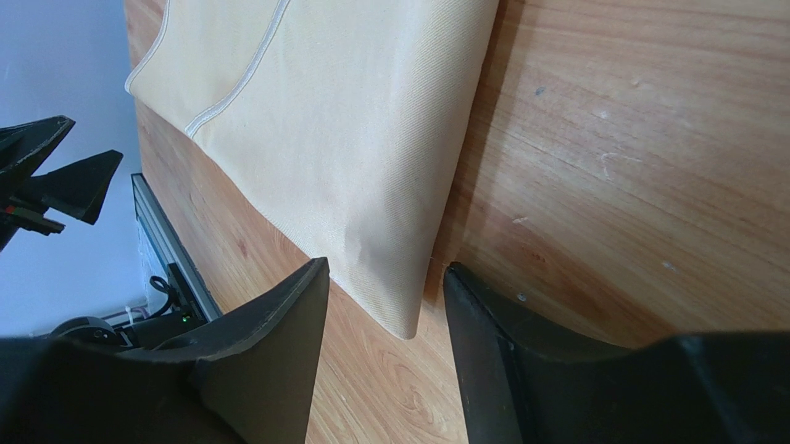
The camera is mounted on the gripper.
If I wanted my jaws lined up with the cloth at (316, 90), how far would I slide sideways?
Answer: Left 4 cm
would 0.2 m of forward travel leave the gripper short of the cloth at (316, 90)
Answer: No
